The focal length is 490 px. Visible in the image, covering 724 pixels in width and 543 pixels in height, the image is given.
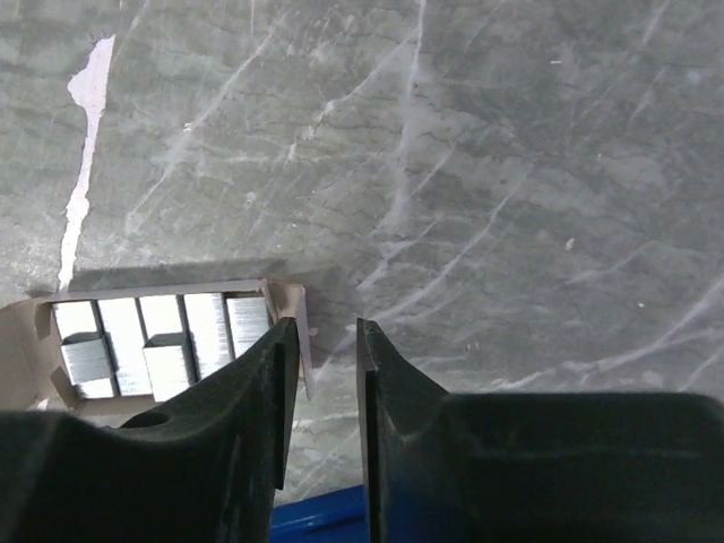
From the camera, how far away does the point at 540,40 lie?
0.137 m

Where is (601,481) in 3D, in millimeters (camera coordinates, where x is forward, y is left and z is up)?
(31, -15, -13)

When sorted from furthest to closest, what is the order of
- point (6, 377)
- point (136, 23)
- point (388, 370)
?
point (6, 377), point (136, 23), point (388, 370)

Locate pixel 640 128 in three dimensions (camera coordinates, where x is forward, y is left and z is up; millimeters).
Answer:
(147, -82, 42)

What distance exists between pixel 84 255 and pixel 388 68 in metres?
0.108

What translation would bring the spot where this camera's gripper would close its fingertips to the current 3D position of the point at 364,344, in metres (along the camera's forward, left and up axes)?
(-0.029, -0.011, 0.000)

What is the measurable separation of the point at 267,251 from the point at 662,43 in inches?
5.06

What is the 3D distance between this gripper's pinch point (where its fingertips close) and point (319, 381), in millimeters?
29

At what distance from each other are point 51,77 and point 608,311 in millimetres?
185

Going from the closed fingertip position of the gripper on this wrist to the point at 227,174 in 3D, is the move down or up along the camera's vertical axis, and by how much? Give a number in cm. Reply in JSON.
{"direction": "up", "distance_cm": 4.6}

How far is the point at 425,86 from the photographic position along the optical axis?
0.456ft

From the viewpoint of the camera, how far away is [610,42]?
13.8 centimetres

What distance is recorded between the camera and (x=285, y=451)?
13.3 centimetres

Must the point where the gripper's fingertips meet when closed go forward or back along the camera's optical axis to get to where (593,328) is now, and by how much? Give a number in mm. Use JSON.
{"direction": "forward", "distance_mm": 20}

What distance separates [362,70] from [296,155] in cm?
3.0

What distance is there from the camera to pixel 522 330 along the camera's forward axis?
0.167m

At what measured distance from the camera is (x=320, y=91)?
13.7cm

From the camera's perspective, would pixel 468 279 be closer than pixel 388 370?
No

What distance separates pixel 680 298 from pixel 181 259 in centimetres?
16.4

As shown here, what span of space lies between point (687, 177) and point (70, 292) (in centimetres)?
19.6

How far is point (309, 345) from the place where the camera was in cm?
16.4

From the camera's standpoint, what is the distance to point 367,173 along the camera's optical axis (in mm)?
146

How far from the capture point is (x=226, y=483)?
0.225 ft

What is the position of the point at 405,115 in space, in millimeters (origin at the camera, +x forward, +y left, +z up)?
(141, -12, 45)

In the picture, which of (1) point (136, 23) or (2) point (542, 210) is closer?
(1) point (136, 23)

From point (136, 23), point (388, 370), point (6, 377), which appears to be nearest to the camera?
point (388, 370)
